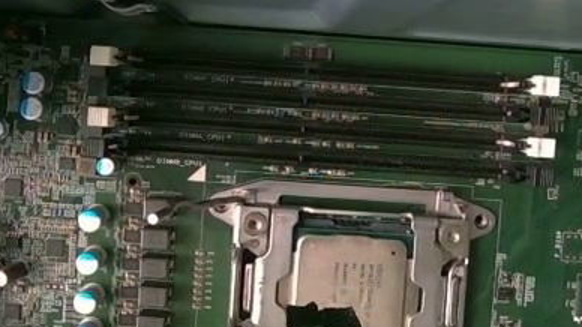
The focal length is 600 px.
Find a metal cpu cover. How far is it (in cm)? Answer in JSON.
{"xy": [381, 275], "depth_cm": 20.6}
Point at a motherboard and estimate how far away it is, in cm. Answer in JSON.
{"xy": [521, 215], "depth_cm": 21.4}
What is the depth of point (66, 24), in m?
0.212
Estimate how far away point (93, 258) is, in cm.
20.5
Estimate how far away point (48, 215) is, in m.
0.213
